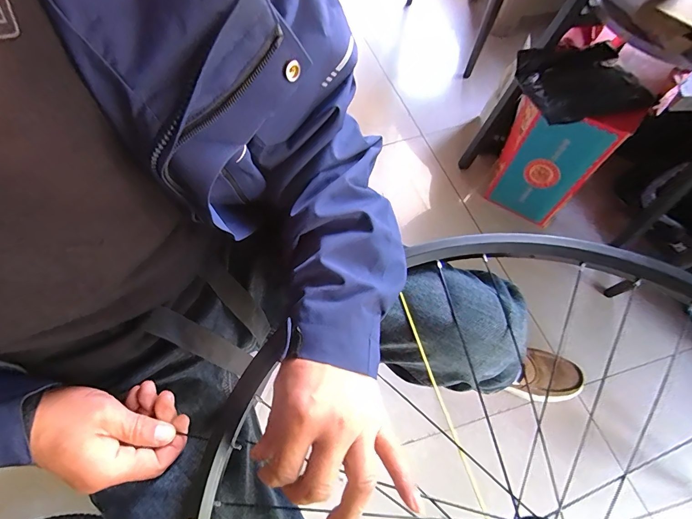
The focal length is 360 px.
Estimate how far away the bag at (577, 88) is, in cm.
73.1
